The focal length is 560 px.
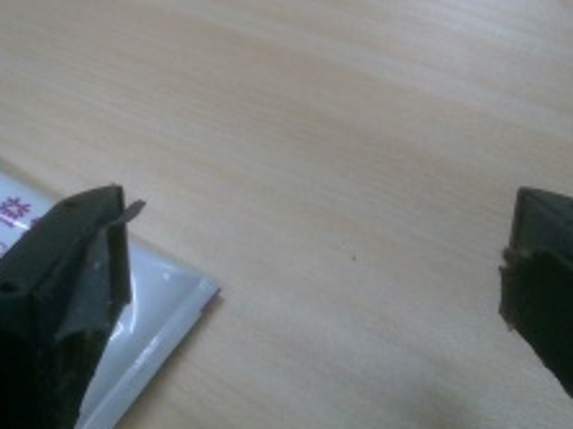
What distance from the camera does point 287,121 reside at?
6.97 inches

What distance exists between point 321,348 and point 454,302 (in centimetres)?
3.6

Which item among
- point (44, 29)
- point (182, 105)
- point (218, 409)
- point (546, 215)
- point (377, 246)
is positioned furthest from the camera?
point (44, 29)

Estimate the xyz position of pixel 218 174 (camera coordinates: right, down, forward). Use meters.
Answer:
(-0.021, -0.012, 0.168)

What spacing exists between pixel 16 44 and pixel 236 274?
131 mm

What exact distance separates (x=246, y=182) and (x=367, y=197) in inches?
1.40

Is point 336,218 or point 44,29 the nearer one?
point 336,218

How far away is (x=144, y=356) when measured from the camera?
13.1cm

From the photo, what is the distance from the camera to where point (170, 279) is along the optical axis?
139 millimetres

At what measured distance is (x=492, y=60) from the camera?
187mm

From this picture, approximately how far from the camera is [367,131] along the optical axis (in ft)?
0.570

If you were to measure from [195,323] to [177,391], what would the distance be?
1.7 centimetres

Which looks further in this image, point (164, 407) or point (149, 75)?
point (149, 75)

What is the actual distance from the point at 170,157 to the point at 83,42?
0.068 metres

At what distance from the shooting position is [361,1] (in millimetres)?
205

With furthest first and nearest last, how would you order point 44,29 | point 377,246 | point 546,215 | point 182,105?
point 44,29 > point 182,105 > point 377,246 > point 546,215

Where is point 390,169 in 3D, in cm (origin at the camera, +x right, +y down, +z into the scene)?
(3.1, -1.3, 16.6)

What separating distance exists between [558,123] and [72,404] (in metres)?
0.158

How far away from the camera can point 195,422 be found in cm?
13.2

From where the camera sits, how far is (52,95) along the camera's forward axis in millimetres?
188

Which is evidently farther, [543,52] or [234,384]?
[543,52]

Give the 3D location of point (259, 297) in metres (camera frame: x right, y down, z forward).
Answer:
(-0.007, 0.022, 0.147)

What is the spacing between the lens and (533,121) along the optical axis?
0.173 m
